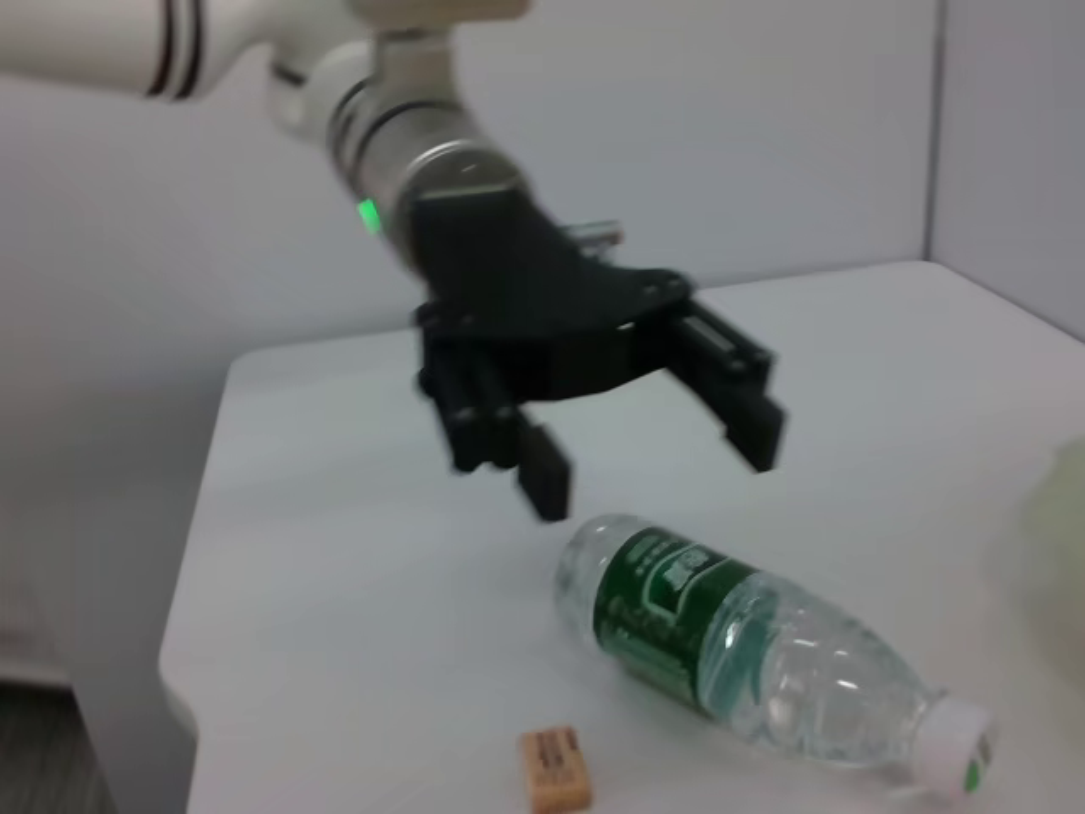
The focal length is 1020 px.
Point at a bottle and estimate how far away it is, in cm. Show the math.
Pixel: (729, 636)
Opposite edges: (566, 548), (980, 780)
Size in the image = √((980 - 566)² + (780 - 548)²) = 475 px
Real size ≈ 18.1 cm
Distance from the camera = focal length · real size / size in the image = 1020 · 18.1 / 475 = 38.9 cm
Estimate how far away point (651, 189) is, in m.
0.849
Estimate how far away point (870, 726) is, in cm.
36.3
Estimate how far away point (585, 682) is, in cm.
44.4
